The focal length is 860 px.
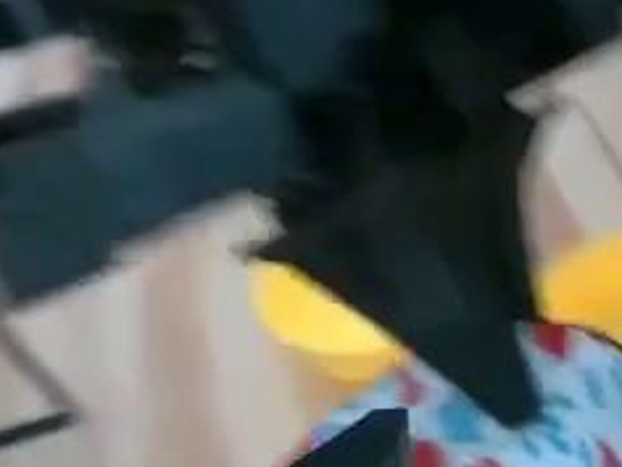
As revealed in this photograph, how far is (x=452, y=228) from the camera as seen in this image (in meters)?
0.189

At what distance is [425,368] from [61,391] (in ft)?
1.112

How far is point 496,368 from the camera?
0.199 m

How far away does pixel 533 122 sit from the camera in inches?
7.93

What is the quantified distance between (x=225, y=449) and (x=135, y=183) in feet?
1.089

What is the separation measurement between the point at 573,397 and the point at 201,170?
107mm

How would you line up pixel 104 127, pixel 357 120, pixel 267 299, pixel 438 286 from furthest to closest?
pixel 267 299 > pixel 438 286 > pixel 357 120 > pixel 104 127

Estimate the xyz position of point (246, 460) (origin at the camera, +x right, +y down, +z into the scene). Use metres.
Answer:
(-0.031, 0.113, 0.433)

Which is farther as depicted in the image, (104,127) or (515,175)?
(515,175)

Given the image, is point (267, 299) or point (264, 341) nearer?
point (267, 299)

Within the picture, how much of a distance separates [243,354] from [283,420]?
0.054 meters

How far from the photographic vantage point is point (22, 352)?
1.752ft

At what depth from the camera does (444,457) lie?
0.724ft

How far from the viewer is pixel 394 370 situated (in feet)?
0.751

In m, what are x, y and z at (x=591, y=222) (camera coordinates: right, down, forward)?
(0.163, -0.007, 0.480)

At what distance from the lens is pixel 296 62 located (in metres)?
0.178

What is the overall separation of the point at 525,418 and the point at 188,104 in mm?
114

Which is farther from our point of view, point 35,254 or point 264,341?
point 264,341

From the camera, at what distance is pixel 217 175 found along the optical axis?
13.9 centimetres

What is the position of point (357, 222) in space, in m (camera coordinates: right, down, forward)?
(0.010, -0.002, 0.177)

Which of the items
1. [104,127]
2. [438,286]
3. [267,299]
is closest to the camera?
[104,127]

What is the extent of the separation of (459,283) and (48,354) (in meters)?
0.385

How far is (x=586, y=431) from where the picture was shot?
0.620 feet
